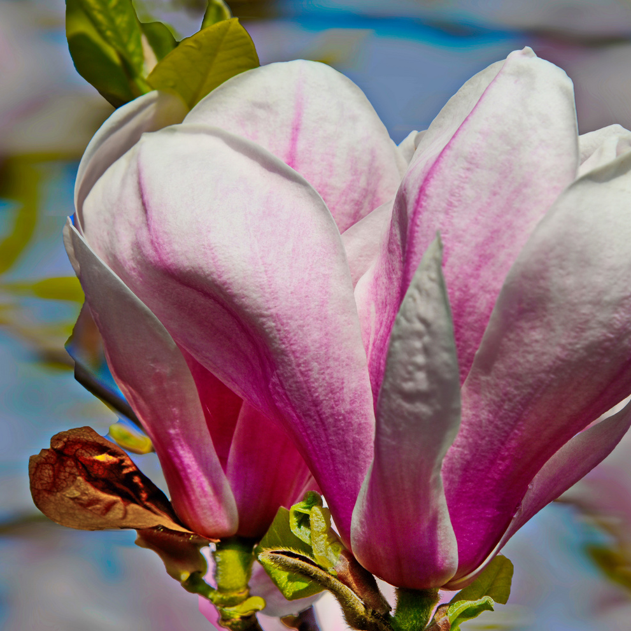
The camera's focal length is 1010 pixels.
distance from camera to the brown dried bract at (96, 486) (centimeters):
17.6
depth of the surface at (293, 319) (centimeters):
14.6
the small green leaflet at (205, 61) range from camera (centimeters):
17.8
